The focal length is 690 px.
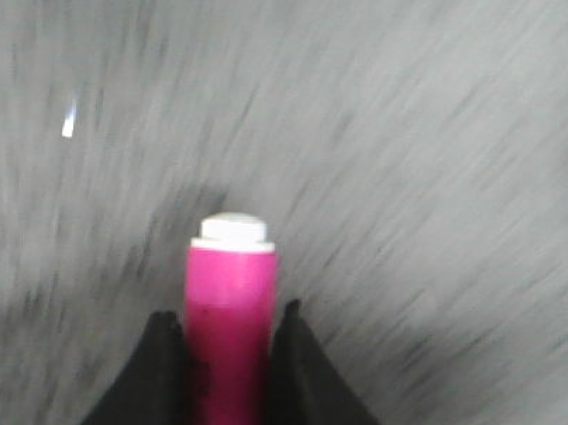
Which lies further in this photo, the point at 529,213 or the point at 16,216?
the point at 529,213

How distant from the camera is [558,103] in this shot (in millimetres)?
183

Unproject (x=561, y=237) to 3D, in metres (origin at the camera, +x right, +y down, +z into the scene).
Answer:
(0.068, 0.006, 0.180)

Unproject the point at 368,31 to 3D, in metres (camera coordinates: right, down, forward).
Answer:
(0.021, -0.045, 0.171)

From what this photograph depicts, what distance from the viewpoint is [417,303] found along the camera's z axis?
16.9 centimetres

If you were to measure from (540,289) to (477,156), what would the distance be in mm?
36

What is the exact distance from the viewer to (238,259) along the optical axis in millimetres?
102

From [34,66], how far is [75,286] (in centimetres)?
4.9

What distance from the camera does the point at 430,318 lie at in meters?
0.17

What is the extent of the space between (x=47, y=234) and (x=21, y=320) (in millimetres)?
19

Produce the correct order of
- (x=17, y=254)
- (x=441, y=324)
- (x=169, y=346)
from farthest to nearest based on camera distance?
(x=441, y=324) > (x=17, y=254) > (x=169, y=346)

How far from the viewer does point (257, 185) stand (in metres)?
0.16

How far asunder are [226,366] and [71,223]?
0.202 feet

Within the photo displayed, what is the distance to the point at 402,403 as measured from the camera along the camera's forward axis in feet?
0.54

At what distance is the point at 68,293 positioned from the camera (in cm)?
14.8

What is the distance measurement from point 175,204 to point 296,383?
2.86 inches

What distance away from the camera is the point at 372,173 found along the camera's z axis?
168mm

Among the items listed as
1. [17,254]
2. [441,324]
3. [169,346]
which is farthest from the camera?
[441,324]

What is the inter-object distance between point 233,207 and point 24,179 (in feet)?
0.15

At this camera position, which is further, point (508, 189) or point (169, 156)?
point (508, 189)

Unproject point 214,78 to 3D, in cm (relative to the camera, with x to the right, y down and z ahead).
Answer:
(-1.6, -3.1, 16.0)

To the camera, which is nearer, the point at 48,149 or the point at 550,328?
the point at 48,149

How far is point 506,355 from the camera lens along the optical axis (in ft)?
0.57
